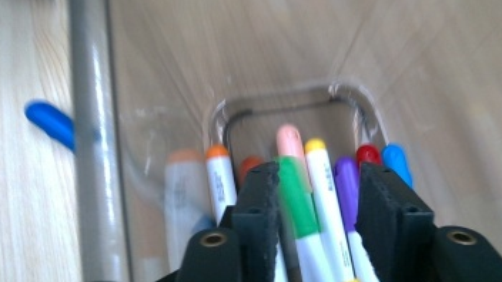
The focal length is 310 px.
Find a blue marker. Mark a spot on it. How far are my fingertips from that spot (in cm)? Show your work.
Where the fingertips would meet: pixel (316, 183), depth ≈ 11.2 cm
Blue marker: pixel (43, 113), depth ≈ 18.4 cm
Ahead = object depth − fingertip depth = 18.4 − 11.2 = 7.2 cm
Right of the fingertips ≈ -15.7 cm
Down from the fingertips ≈ -3.8 cm
Distance = √(ahead² + right² + down²) = √(7.2² + (-15.7)² + (-3.8)²) = 17.7 cm
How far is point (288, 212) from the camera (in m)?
0.176
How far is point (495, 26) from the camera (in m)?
0.266
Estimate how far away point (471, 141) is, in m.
0.234
